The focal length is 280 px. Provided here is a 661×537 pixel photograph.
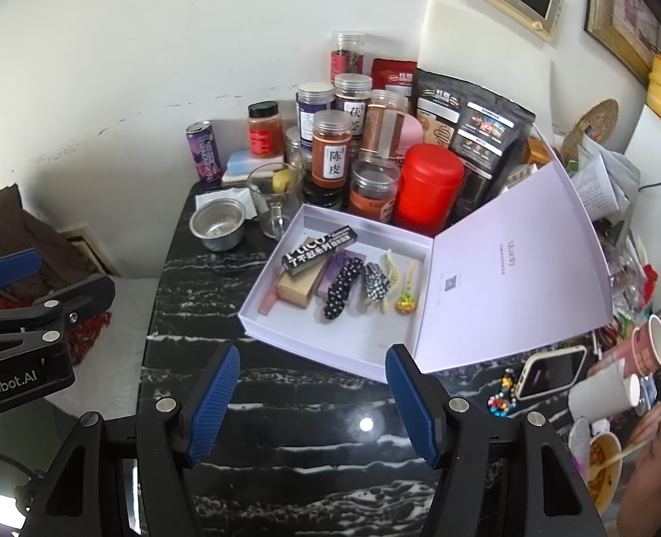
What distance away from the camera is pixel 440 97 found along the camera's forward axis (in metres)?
0.41

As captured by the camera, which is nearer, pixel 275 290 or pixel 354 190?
pixel 275 290

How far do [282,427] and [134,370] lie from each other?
0.54 meters

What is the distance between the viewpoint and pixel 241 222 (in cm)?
43.5

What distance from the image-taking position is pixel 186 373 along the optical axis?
0.34 m

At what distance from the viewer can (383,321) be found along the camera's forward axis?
39.9 cm

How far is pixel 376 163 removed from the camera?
1.344 ft

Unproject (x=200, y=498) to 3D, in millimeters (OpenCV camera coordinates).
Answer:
(-156, 287, 237)

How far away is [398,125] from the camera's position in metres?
0.38

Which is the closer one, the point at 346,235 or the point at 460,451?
the point at 460,451

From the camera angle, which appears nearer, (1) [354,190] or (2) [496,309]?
(2) [496,309]

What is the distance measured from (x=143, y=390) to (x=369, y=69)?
65.9 cm

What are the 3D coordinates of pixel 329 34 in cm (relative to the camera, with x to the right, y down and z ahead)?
(0.7, -42.6, 38.7)

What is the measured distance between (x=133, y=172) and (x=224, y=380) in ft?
2.29

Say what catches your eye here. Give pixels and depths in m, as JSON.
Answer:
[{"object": "dotted black hair clip", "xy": [342, 288], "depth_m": 0.387}, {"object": "red canister", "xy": [429, 188], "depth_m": 0.406}, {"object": "checked clip", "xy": [375, 282], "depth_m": 0.369}, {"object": "black printed carton", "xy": [321, 249], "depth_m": 0.397}, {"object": "tan carton", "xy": [302, 288], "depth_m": 0.381}, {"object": "black marble table", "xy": [299, 454], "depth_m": 0.288}]

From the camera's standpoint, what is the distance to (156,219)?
2.228 feet

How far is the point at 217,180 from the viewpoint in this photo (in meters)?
0.57

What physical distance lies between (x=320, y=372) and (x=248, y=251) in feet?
0.78
